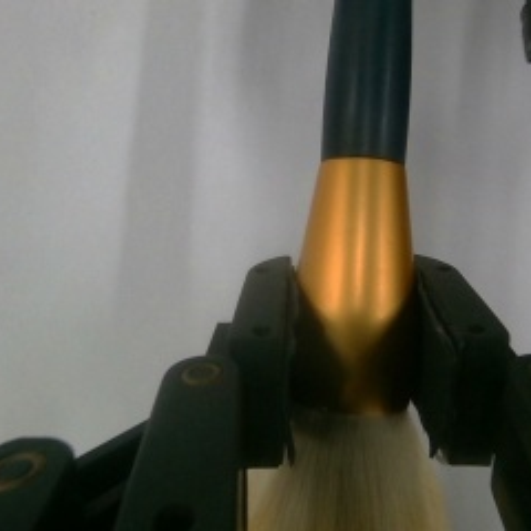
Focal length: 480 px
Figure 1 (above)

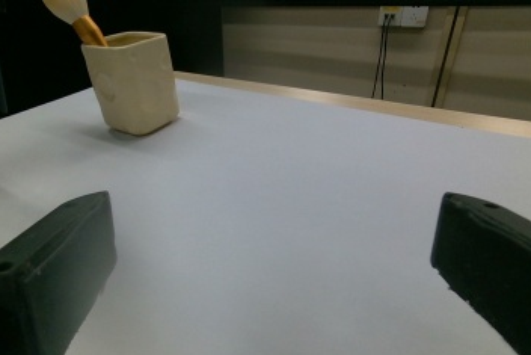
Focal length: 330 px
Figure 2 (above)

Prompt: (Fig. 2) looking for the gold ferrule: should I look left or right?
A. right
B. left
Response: B.

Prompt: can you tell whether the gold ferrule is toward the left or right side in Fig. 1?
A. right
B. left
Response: A.

